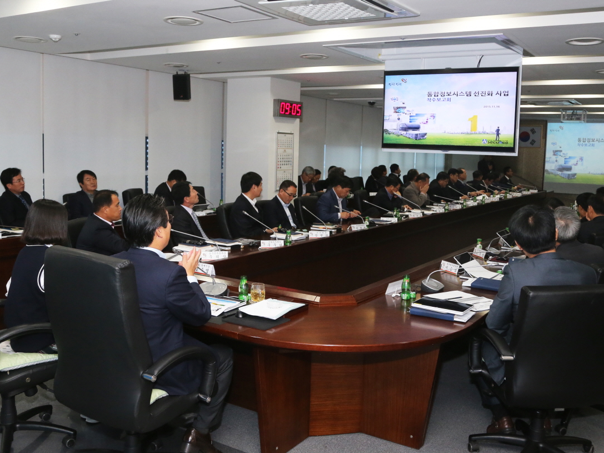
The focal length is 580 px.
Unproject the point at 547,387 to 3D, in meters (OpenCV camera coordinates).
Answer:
(0.96, 0.63, 2.26)

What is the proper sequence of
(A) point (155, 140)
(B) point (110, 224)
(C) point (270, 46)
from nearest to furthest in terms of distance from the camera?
(B) point (110, 224) → (C) point (270, 46) → (A) point (155, 140)

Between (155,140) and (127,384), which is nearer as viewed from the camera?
(127,384)

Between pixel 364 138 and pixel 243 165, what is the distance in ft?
18.0

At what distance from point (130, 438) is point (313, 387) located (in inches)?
33.9

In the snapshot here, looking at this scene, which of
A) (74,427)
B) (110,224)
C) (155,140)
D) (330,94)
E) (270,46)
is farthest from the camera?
(330,94)

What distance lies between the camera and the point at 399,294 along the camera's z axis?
2.90 metres

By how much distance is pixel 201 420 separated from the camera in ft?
7.75

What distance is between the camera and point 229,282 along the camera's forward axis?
301 cm

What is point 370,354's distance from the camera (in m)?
2.64

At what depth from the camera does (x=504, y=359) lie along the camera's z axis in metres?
2.23

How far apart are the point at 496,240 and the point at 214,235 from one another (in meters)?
3.07

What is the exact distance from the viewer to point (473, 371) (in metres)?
2.47

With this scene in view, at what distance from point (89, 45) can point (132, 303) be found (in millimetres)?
4473

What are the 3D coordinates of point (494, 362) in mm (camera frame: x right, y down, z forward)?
(830, 586, 2495)

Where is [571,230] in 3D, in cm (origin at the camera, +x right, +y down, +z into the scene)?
(155, 3, 333)

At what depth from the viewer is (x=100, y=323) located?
6.32 ft

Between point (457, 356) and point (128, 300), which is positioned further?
point (457, 356)

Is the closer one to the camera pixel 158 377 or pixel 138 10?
pixel 158 377

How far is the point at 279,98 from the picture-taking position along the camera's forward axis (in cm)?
781

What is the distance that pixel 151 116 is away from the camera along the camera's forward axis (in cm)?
767

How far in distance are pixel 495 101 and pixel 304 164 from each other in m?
6.05

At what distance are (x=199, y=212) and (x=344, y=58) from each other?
7.56 feet
